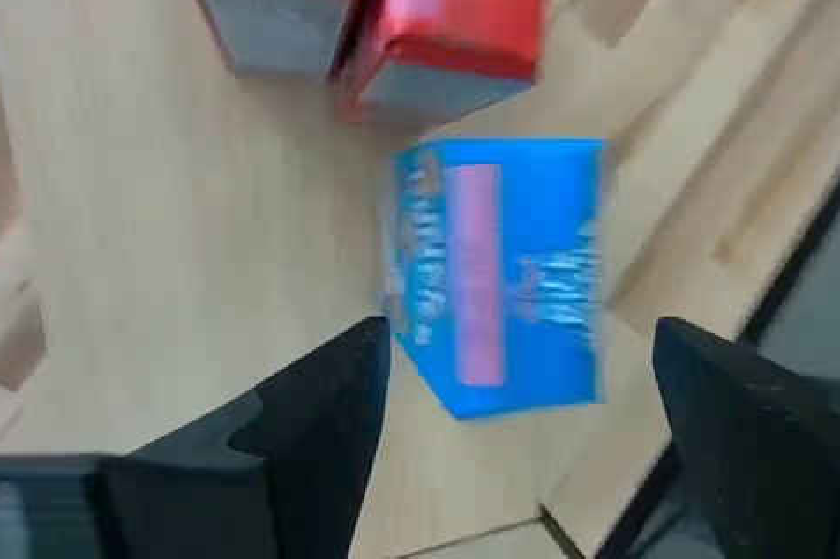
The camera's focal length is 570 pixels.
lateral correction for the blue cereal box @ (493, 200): Left 7 mm
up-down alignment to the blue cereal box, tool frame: Up 19 mm
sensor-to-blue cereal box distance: 138 mm
